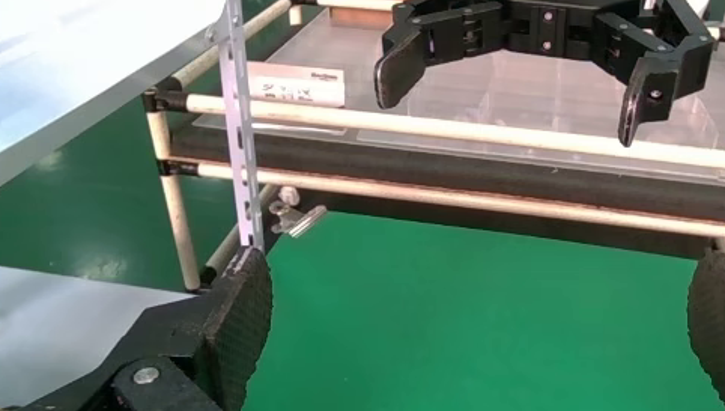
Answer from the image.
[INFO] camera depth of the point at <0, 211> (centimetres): 227.3
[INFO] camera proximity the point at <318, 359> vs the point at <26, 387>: point at <318, 359>
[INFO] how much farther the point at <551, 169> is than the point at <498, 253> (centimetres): 20.2
